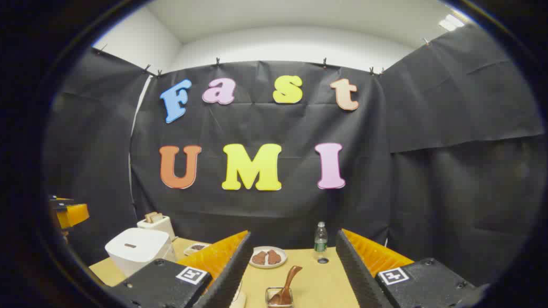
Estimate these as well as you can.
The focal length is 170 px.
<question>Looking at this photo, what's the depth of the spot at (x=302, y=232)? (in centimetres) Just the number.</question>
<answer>92.8</answer>
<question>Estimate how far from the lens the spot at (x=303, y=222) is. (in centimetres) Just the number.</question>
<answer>94.0</answer>
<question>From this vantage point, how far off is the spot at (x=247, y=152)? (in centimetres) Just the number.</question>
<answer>105.7</answer>
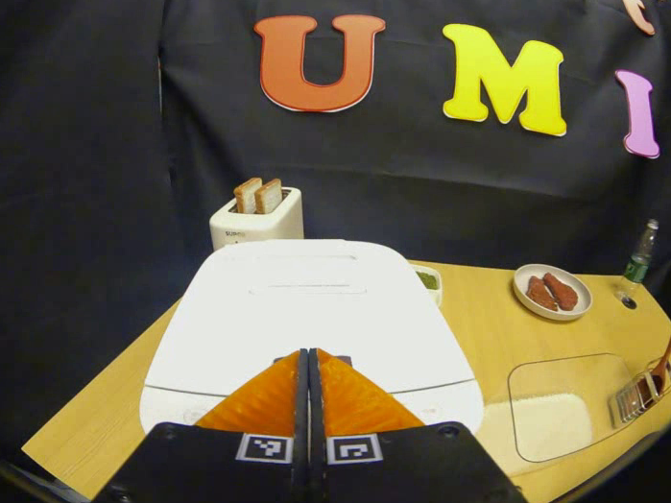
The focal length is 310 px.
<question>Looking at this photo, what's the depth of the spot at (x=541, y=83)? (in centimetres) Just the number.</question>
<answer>51.6</answer>
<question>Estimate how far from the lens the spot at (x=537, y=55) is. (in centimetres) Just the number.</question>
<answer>48.0</answer>
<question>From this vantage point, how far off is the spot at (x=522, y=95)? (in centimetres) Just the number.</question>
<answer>54.5</answer>
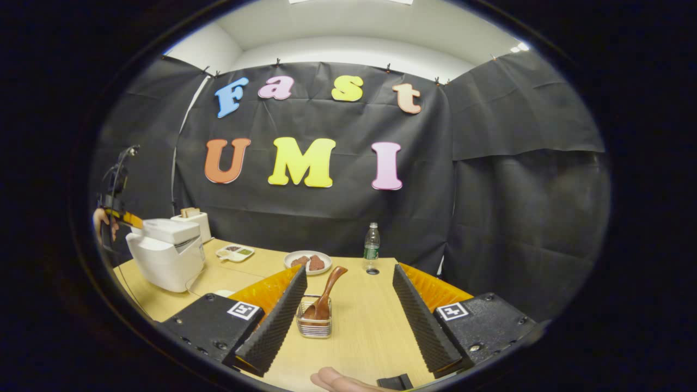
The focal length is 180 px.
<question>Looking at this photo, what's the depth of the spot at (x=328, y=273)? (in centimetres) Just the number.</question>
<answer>64.6</answer>
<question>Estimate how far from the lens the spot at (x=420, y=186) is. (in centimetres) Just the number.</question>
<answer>98.4</answer>
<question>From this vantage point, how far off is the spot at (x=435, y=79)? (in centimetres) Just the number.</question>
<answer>101.9</answer>
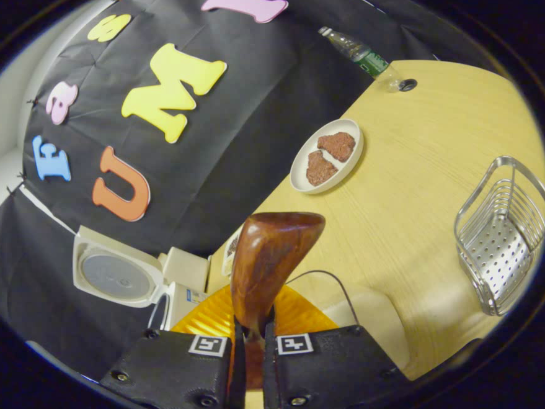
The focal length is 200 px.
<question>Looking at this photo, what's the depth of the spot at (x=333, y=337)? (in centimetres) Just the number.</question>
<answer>6.6</answer>
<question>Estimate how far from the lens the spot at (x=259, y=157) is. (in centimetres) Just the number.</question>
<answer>65.6</answer>
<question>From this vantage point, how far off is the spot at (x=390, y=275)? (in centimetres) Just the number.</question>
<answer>19.8</answer>
